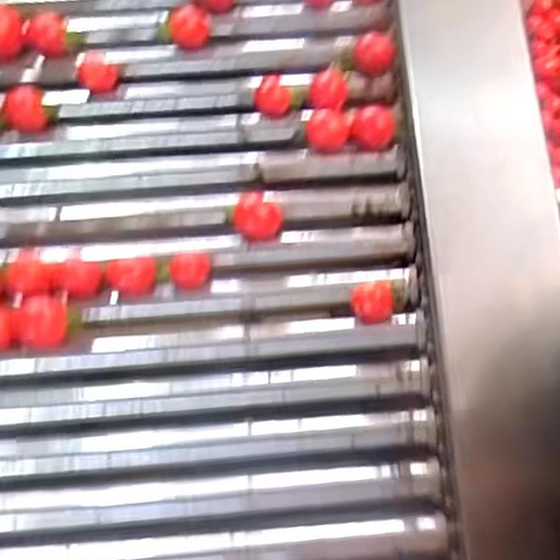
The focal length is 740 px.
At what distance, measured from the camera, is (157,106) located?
0.55 meters

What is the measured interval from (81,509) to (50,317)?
0.386ft

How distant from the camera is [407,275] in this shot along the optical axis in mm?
477

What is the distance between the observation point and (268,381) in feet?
1.52

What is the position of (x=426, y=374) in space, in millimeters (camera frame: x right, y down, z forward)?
(92, 59, 452)

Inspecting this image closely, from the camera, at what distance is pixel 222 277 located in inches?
19.31

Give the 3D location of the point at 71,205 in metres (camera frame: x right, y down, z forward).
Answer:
(-0.137, -0.049, 0.521)

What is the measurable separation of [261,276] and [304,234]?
4.1 centimetres

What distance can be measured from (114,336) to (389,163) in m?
0.22

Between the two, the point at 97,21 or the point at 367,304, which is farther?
the point at 97,21

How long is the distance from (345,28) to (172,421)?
31.0 centimetres

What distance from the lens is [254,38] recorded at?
0.56m

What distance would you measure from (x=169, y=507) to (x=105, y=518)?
0.04 m

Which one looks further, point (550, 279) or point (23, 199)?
point (23, 199)

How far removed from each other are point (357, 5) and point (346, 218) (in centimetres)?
17.1

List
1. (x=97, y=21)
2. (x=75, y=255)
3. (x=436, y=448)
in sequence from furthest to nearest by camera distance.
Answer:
(x=97, y=21) → (x=75, y=255) → (x=436, y=448)

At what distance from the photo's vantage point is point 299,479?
1.443ft

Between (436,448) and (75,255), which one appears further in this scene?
(75,255)

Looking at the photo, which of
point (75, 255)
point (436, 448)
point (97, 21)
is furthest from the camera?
point (97, 21)

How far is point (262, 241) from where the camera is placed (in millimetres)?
496

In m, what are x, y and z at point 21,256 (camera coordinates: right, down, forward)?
(-0.164, -0.015, 0.507)

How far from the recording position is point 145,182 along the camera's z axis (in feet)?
1.72

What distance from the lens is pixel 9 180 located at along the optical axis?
0.54 meters
